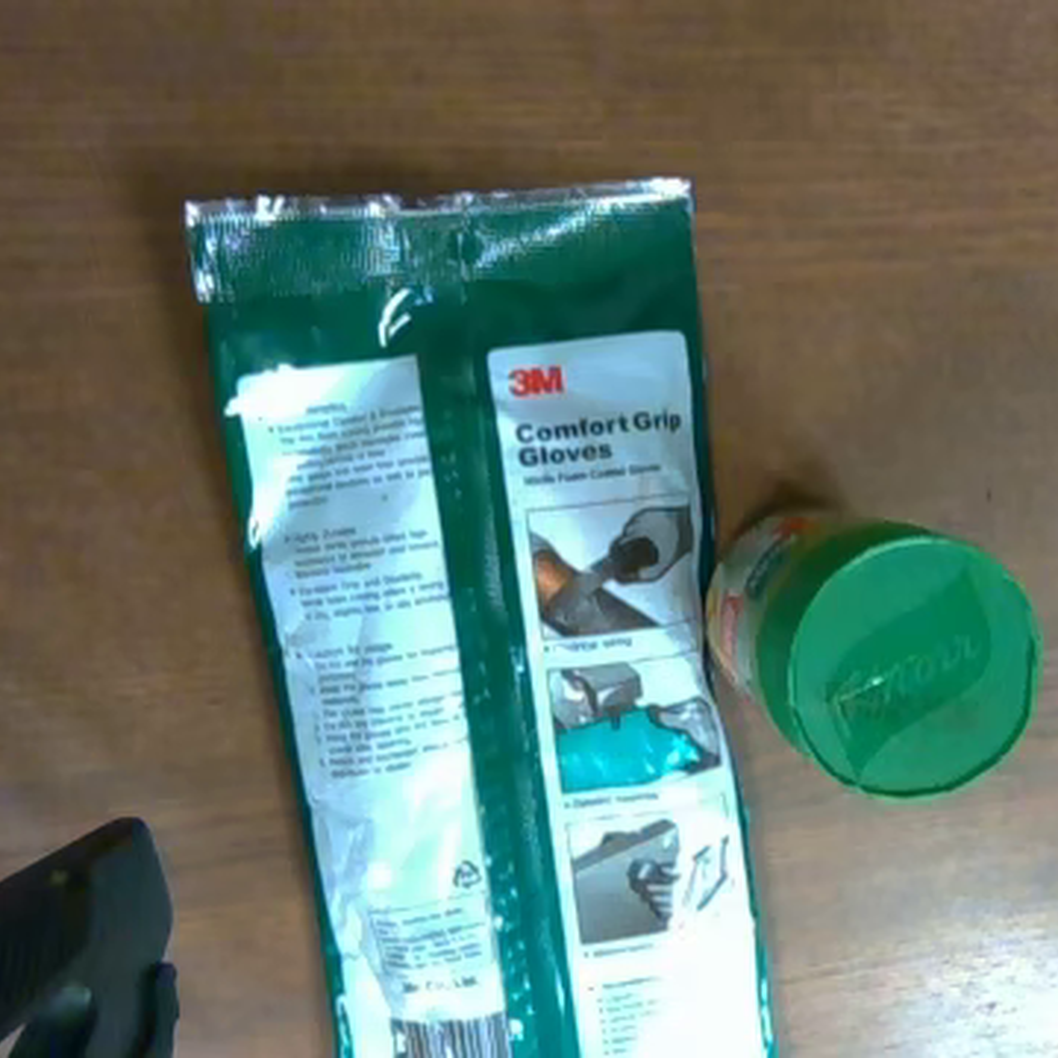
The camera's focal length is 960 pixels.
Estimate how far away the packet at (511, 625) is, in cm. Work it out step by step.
Actual span ≈ 12.6 cm
Opposite edges: (267, 649), (700, 607)
Span in the image = √((700 − 267)² + (649 − 607)²) = 435 px
Distance = focal length × actual span ÷ span in the image = 960 × 12.6 ÷ 435 = 27.8 cm
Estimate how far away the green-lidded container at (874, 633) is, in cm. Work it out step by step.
Actual span ≈ 6.1 cm
Opposite edges: (829, 773), (911, 528)
Span in the image = √((911 − 829)² + (773 − 528)²) = 258 px
Distance = focal length × actual span ÷ span in the image = 960 × 6.1 ÷ 258 = 22.7 cm
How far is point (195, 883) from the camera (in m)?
0.286
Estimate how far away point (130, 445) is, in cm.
27.1
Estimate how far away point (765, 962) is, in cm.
31.1
